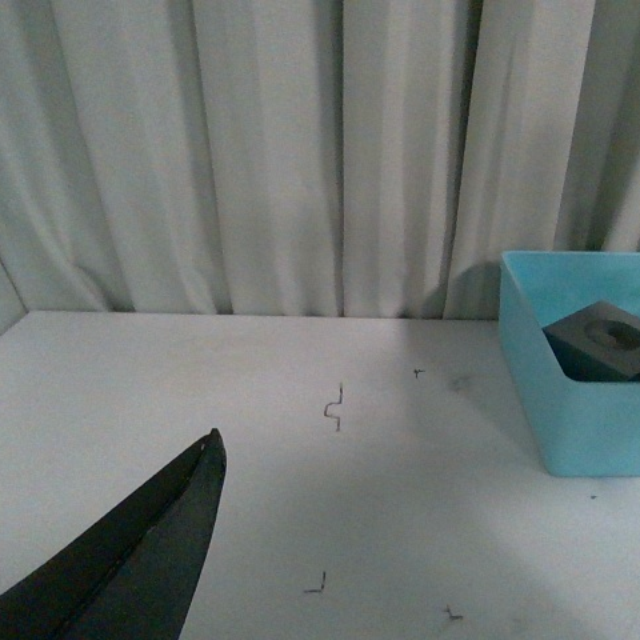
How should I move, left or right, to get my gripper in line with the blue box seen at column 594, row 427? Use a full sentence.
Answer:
The blue box seen at column 594, row 427 lies to the gripper's right.
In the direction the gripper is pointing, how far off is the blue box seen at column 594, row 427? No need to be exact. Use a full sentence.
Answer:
The forward offset of the blue box seen at column 594, row 427 from the gripper's fingertips along the gripper's pointing direction is 23 cm.
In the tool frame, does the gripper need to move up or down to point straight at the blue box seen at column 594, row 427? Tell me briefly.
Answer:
Shift down.
